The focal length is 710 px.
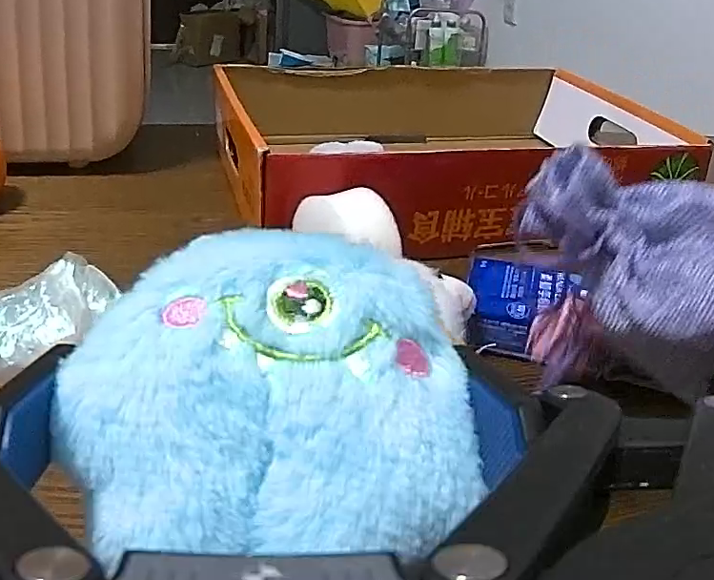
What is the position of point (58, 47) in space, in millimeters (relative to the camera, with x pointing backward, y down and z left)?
(-446, -167, 208)

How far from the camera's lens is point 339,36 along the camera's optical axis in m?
2.671

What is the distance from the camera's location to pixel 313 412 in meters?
0.118

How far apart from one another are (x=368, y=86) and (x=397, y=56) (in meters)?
1.703

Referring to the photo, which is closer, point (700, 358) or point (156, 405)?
point (156, 405)

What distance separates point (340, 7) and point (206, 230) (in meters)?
2.375

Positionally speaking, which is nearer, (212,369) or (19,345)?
(212,369)

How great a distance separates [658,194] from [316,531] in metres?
0.140

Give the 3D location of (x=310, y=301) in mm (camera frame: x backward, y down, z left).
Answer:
(-131, 2, 9)

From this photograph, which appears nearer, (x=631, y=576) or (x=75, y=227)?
(x=631, y=576)

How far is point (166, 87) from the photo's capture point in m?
3.545

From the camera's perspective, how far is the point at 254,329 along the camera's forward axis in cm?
12.5

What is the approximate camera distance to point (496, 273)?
359 millimetres

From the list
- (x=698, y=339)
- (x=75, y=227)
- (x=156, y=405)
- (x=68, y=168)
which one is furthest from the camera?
(x=68, y=168)

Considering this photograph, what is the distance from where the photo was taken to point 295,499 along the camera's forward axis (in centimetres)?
11.0

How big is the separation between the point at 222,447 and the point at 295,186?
27.5 centimetres

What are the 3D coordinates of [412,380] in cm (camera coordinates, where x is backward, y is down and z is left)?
(-12.5, 1.6, -1.0)

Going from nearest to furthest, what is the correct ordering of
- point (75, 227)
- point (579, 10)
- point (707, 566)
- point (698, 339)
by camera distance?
point (707, 566) → point (698, 339) → point (75, 227) → point (579, 10)

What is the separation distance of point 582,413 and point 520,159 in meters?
0.326

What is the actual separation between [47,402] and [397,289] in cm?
6.9

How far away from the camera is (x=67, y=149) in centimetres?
48.5

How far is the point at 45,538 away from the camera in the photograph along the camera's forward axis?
6.6 cm

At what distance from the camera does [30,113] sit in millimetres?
464
